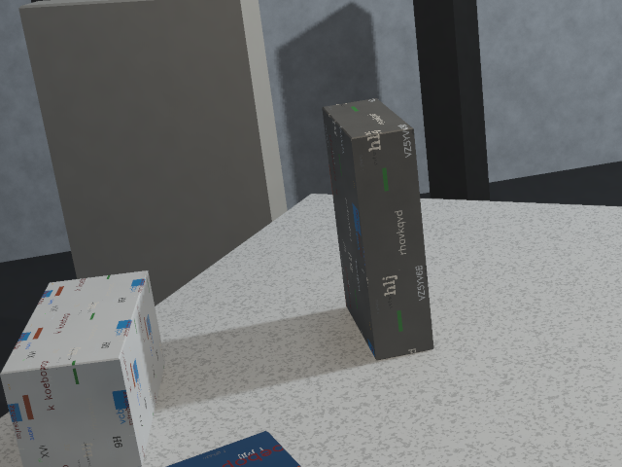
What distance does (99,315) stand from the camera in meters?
0.66

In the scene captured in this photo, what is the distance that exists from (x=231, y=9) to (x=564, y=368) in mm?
1133

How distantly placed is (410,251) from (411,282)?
0.073 ft

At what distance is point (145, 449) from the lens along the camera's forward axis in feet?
2.10

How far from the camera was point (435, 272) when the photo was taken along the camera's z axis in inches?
33.22

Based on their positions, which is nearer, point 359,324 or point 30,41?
point 359,324

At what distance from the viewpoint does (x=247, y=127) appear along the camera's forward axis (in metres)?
1.74

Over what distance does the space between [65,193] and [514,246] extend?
4.204 ft

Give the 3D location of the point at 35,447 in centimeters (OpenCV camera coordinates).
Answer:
(-16.2, 12.5, 61.6)

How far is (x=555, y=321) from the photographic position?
0.74 metres

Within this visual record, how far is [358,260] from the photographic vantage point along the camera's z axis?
71.3cm

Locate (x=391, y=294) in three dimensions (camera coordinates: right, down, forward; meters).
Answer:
(0.053, 0.041, 0.699)

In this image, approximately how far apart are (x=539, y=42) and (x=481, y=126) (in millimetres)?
496

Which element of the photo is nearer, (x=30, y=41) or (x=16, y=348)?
(x=16, y=348)

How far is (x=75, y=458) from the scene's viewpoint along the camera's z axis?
619 millimetres

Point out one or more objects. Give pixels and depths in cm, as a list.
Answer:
- box (86, 374): 60.1 cm

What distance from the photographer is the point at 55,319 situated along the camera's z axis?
662mm

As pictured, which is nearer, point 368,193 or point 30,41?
point 368,193
